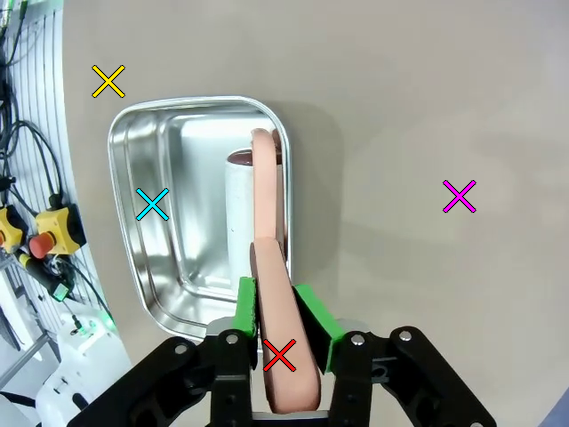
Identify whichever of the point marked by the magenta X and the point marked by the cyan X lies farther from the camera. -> The point marked by the cyan X is deeper.
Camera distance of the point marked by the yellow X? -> The point marked by the yellow X sits about 9.3 inches away.
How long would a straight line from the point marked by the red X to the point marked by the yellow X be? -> Approximately 10.4 inches.
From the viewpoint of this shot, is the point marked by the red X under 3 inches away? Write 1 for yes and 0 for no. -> 0
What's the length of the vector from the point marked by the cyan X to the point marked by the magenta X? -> Somewhere around 9.4 inches.
